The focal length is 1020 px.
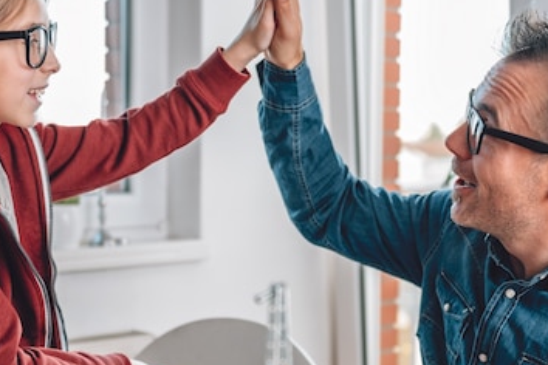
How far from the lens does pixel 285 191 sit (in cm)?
175

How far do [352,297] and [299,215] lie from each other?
1271 millimetres

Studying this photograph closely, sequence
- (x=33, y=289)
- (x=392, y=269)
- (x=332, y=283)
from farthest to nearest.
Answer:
(x=332, y=283)
(x=392, y=269)
(x=33, y=289)

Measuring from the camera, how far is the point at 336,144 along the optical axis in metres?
2.96

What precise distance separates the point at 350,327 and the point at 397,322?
0.18 m

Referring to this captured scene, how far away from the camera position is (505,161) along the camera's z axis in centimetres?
145

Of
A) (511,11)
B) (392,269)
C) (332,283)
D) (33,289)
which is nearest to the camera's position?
(33,289)

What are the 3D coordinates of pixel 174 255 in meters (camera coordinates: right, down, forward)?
(-0.26, 0.19, 2.65)

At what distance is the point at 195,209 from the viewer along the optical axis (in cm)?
274

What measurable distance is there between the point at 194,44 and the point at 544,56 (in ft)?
4.61

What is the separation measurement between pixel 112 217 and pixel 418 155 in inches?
36.0

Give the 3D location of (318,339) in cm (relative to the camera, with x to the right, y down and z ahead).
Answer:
(13, 47, 301)

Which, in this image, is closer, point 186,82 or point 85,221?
point 186,82

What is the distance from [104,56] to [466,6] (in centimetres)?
99

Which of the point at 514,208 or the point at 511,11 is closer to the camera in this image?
the point at 514,208

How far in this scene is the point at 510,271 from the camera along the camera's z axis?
1.47m

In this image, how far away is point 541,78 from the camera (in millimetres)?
1451

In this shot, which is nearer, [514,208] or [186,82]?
[514,208]

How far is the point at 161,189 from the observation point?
281 cm

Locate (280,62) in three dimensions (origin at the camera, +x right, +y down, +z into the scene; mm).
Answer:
(11, -199, 1707)

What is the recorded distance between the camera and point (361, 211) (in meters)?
1.75

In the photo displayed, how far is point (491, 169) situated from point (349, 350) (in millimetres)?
1626

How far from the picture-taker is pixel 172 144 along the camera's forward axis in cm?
180
